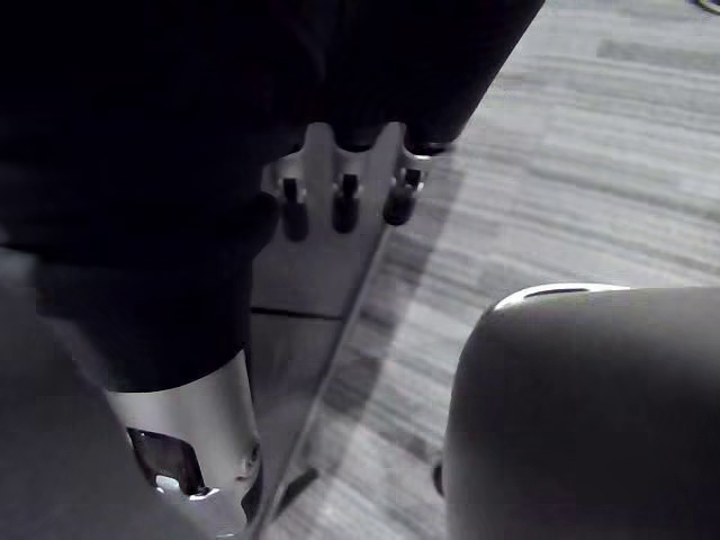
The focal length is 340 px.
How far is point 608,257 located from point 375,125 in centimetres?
54.4

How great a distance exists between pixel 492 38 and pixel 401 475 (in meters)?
0.63

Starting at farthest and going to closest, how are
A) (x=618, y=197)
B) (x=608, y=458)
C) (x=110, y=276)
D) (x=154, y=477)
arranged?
(x=618, y=197), (x=608, y=458), (x=154, y=477), (x=110, y=276)

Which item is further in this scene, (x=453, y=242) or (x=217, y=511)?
(x=453, y=242)

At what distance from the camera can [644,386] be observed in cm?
10.6

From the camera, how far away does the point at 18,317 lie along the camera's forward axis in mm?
113

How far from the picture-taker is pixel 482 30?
0.07 m

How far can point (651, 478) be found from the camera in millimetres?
100

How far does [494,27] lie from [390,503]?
26.05 inches

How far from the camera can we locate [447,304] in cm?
56.3

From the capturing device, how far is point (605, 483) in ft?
0.35

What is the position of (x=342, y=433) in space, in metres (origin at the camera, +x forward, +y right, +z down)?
(0.618, -0.015, 0.279)

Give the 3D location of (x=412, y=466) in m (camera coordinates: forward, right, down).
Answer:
(0.563, 0.102, 0.309)

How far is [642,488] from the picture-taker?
0.10 meters

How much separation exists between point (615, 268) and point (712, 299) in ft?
1.49

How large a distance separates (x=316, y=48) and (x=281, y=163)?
92mm

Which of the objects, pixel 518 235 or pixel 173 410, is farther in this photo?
pixel 518 235

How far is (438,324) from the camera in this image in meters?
0.57

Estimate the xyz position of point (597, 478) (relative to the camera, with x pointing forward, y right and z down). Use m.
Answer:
(0.110, 0.081, 0.065)

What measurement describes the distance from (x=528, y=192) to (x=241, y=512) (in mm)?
565

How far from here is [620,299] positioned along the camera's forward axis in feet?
0.43

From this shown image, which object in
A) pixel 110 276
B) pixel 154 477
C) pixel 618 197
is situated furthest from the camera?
pixel 618 197

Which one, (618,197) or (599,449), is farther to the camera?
(618,197)
